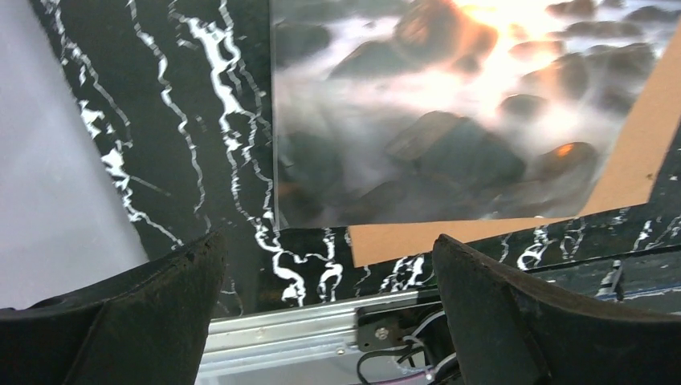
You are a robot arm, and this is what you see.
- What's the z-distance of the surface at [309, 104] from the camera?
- 24.9 centimeters.
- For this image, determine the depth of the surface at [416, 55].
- 24.2 centimeters.
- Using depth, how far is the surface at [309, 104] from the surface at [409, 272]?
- 20.4 centimeters.
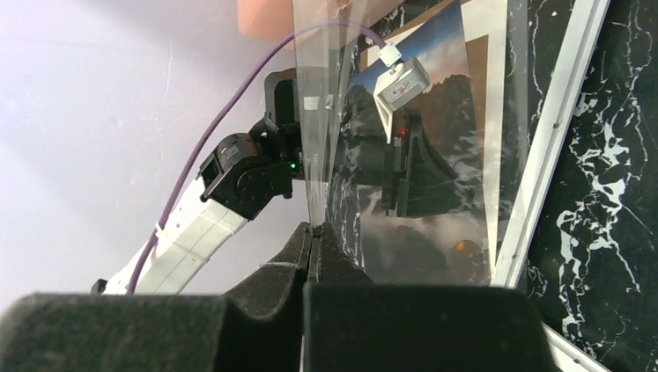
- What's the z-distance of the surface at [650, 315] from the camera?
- 31.0 centimeters.
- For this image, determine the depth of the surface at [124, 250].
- 74.4 centimeters.
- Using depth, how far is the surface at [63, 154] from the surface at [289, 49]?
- 47.4 centimeters.
